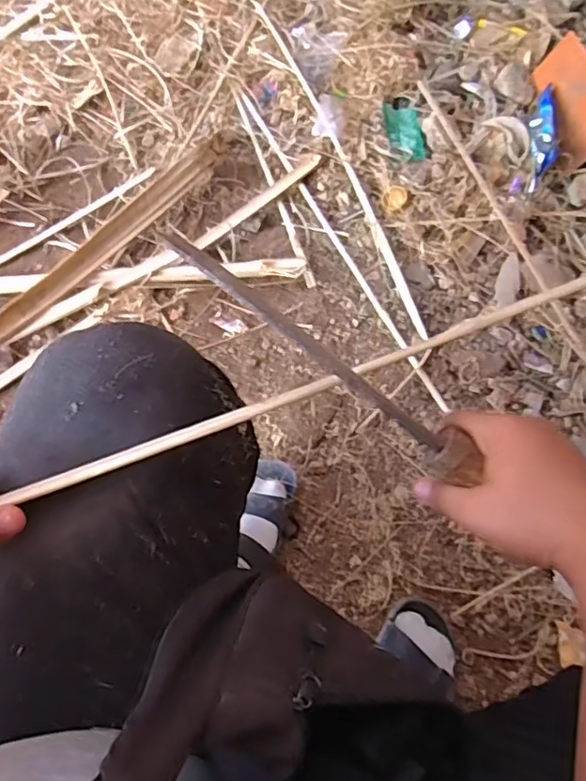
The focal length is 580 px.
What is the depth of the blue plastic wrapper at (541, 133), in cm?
93.2
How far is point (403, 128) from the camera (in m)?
0.960
